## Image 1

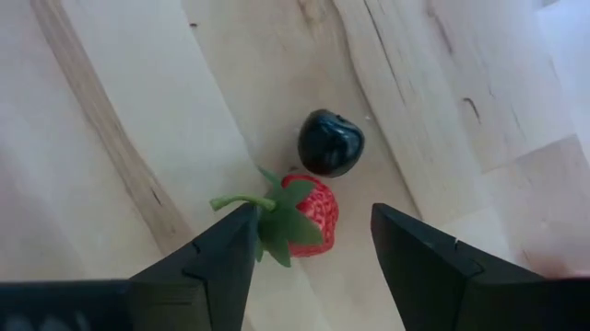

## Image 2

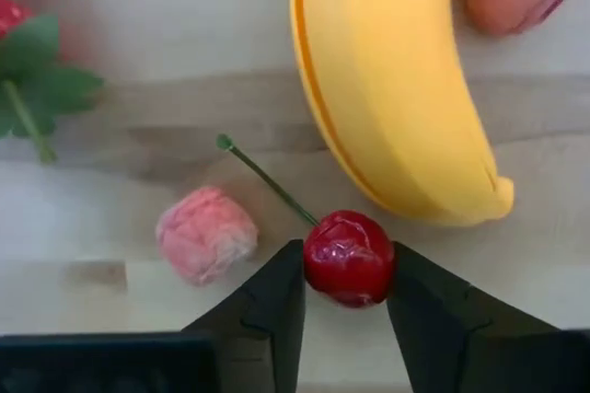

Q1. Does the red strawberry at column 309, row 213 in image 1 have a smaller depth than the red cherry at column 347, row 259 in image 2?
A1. no

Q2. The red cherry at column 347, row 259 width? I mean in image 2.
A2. 2.3 centimetres

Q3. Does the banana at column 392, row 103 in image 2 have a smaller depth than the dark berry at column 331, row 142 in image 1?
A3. yes

